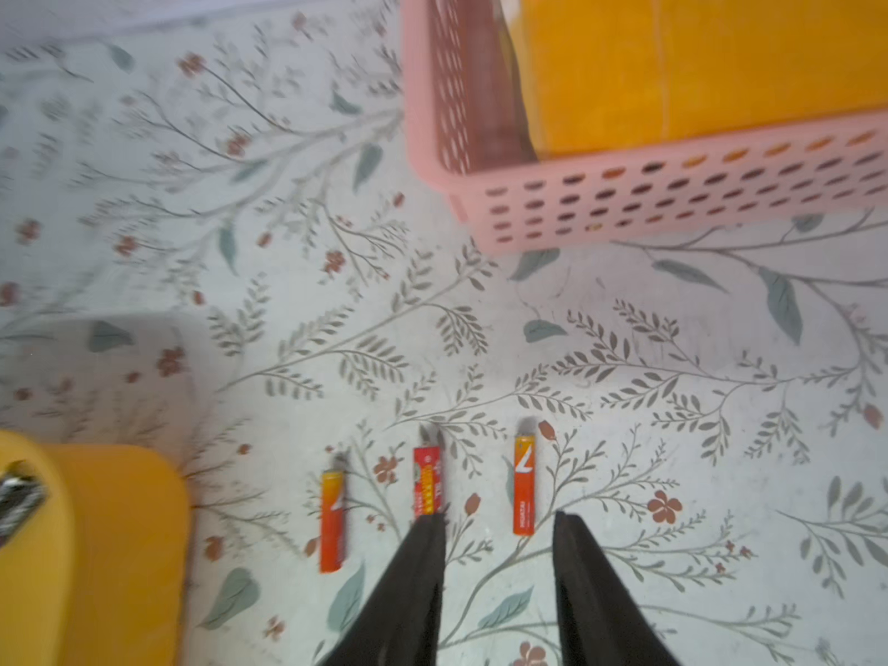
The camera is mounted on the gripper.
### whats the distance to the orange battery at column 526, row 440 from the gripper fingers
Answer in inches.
3.5 in

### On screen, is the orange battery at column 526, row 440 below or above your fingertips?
above

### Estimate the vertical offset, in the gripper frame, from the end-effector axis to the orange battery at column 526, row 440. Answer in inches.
down 1.6 in

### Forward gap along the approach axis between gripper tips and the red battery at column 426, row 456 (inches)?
2.9 in

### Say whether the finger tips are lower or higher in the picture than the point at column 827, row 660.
higher

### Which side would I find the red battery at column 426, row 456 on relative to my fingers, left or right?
left

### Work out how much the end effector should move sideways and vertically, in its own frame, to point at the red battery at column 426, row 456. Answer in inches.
left 1.4 in, down 1.8 in

